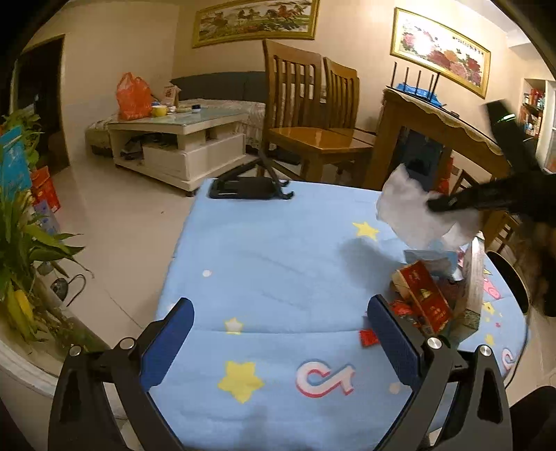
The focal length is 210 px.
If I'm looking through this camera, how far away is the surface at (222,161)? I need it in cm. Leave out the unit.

135.5

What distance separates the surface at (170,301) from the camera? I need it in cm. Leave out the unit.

19.7

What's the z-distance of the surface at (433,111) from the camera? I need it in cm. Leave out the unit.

60.3

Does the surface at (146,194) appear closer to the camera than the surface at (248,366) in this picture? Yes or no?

no

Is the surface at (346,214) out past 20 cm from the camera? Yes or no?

yes

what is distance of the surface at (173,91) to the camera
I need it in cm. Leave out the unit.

127.3

